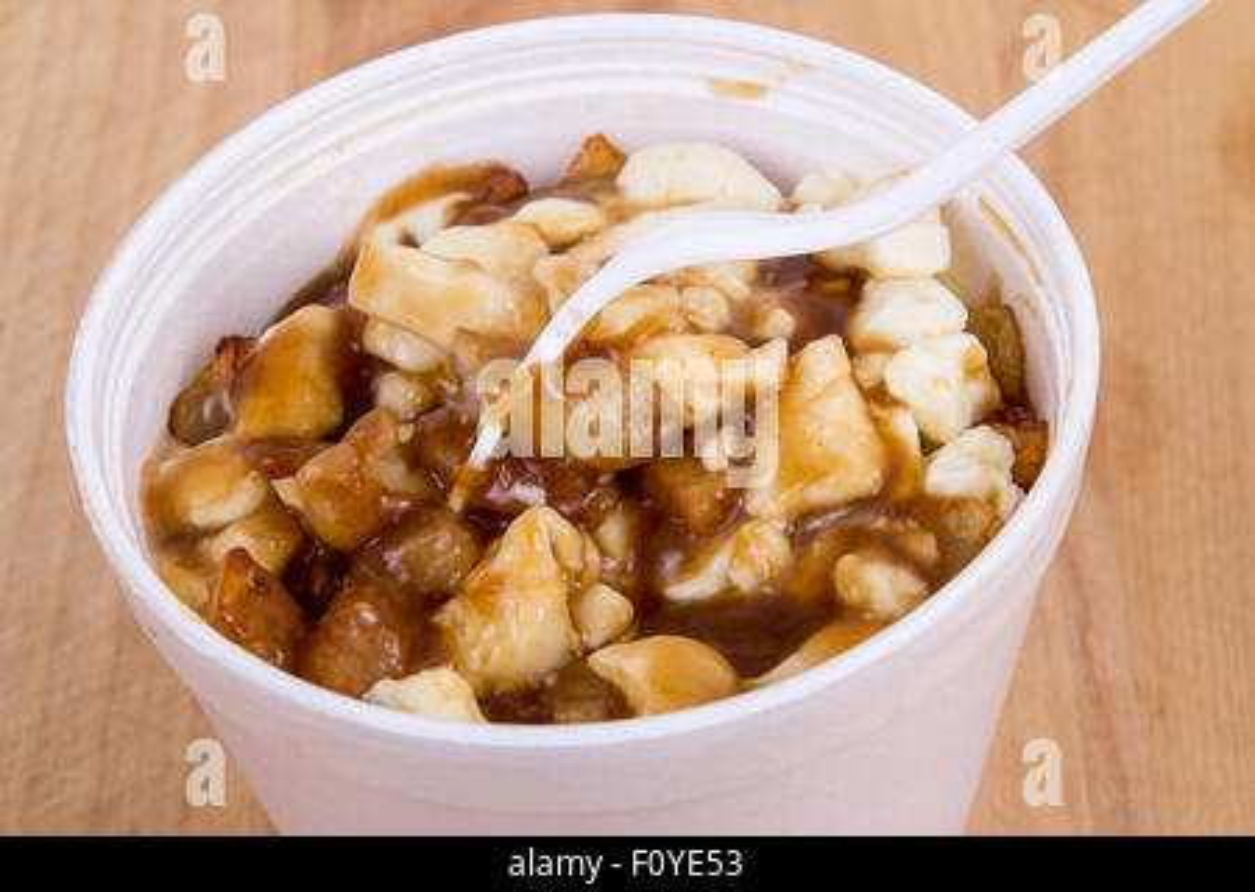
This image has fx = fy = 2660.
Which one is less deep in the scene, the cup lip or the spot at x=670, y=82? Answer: The cup lip
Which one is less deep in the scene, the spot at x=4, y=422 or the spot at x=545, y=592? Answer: The spot at x=545, y=592
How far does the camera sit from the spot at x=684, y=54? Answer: 346 mm
